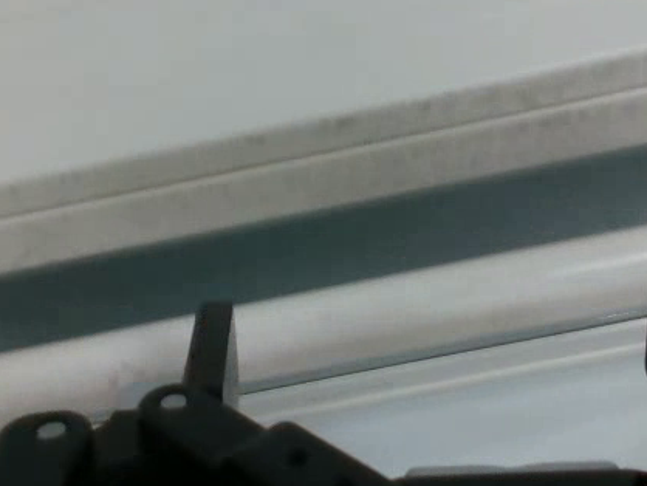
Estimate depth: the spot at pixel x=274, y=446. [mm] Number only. 117
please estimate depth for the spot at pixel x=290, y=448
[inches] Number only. 4.6
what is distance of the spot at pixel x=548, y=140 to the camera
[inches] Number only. 10.8
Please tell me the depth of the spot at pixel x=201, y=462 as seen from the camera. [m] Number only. 0.122
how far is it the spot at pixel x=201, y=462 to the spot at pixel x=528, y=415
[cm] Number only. 38.0
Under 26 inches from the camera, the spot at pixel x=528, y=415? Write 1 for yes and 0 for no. 1
